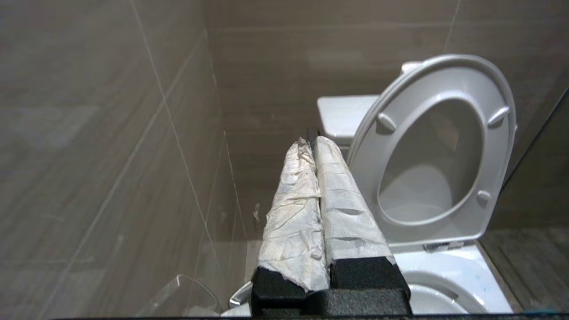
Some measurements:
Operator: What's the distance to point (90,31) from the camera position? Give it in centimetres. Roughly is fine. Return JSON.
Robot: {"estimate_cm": 27}
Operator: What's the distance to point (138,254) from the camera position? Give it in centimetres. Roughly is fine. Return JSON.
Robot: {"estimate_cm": 34}
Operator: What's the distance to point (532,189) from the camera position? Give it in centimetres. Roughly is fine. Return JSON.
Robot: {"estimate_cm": 108}
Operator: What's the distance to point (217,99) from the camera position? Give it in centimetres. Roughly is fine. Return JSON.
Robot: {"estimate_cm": 81}
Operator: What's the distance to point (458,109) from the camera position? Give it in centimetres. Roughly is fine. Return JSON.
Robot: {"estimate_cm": 53}
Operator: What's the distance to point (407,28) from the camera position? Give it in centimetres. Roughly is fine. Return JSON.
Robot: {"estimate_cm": 72}
